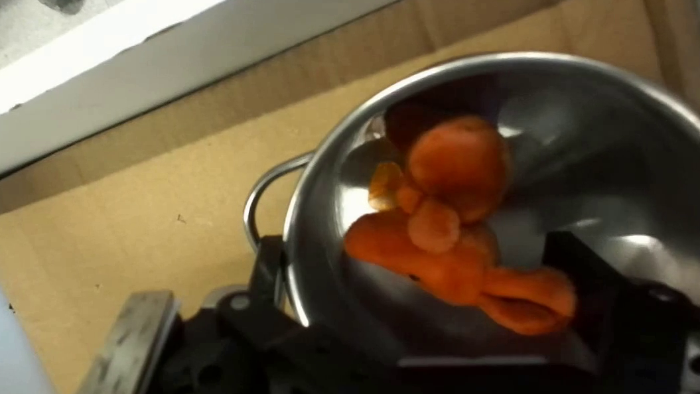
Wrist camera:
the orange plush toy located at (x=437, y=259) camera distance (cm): 13.8
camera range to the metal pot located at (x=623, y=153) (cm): 14.8
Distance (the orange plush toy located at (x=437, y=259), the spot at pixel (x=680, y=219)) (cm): 7.1
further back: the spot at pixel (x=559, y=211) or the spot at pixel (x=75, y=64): spot at pixel (x=559, y=211)
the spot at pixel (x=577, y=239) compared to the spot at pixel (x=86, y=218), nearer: spot at pixel (x=577, y=239)
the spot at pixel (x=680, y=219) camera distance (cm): 14.3
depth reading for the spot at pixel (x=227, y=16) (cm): 12.7
